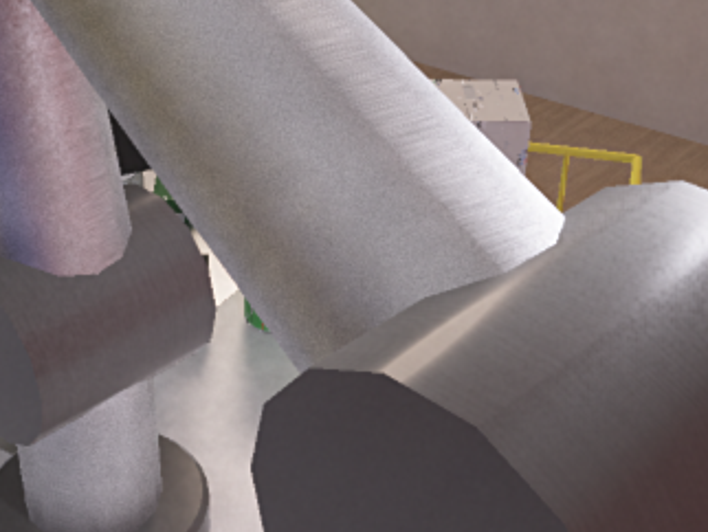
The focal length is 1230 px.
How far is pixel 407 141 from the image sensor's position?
0.323 metres

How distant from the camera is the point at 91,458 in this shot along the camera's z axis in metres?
0.679

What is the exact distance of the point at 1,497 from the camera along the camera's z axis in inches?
29.19

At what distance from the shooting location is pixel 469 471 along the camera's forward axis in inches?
9.70

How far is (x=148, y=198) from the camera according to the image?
0.672 metres

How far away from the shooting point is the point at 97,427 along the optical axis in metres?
0.668

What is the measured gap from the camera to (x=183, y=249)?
661mm

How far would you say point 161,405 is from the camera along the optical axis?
875 millimetres
